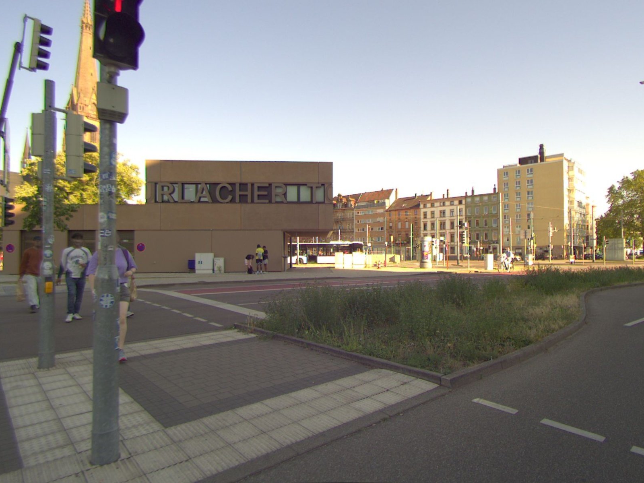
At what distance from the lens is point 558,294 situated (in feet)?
34.6

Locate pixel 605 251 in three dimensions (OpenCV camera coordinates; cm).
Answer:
(5576, 190, 7436)

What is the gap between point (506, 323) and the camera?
6.80 m

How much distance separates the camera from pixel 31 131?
17.7 ft

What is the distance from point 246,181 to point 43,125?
23157 millimetres

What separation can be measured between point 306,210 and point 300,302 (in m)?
21.2

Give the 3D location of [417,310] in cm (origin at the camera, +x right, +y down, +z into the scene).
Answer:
(145, 101, 594)

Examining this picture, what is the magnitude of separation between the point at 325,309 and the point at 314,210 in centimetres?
2120

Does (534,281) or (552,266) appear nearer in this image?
(534,281)

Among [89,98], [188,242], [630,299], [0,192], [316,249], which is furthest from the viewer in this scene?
[316,249]

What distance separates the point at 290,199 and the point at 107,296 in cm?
2571

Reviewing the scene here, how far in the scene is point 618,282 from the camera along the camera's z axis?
52.9ft

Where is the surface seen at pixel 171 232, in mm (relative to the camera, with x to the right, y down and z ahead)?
(-10324, -613, 27994)

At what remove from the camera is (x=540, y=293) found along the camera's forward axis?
1219 centimetres

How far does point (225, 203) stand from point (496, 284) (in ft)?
66.5

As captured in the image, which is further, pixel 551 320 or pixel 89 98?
pixel 551 320

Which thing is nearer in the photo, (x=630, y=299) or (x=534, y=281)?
(x=630, y=299)

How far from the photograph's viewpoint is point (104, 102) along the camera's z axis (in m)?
2.80

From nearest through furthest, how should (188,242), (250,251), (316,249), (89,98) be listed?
(89,98) → (250,251) → (188,242) → (316,249)

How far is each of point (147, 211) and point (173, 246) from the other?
2848 mm

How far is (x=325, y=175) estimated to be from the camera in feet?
92.6

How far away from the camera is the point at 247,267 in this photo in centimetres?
2635

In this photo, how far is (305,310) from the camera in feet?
23.0
